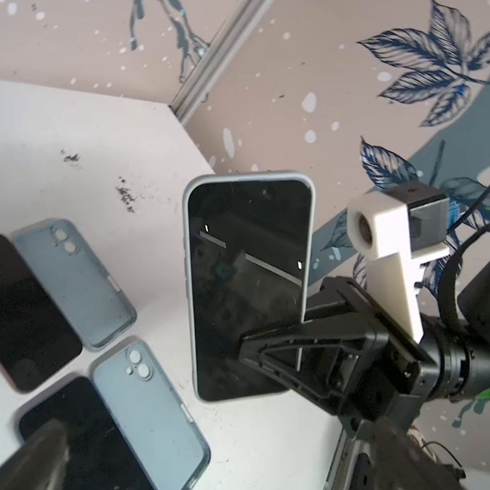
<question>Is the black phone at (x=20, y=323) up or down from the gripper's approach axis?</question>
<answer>down</answer>
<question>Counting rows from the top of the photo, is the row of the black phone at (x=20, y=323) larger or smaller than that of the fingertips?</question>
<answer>smaller</answer>
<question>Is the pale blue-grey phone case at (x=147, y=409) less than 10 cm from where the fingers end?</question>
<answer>no</answer>
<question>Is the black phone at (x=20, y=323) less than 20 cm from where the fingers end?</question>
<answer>no</answer>
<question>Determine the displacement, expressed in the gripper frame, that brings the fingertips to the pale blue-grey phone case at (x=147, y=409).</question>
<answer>7.3 cm to the left / 21.8 cm down / 18.1 cm forward</answer>
